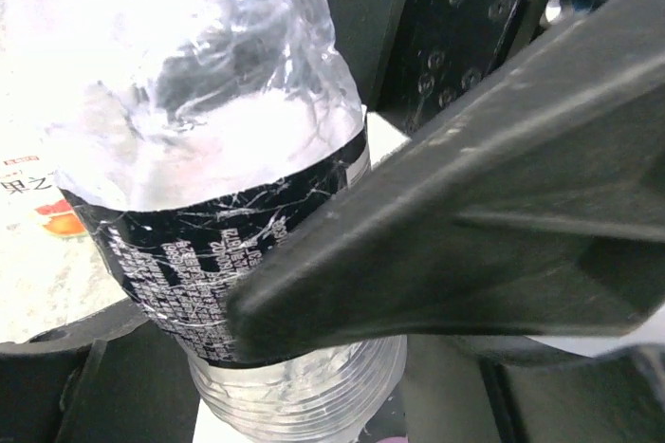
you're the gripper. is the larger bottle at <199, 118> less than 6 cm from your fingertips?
No

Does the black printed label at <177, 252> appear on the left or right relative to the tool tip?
My answer: left.

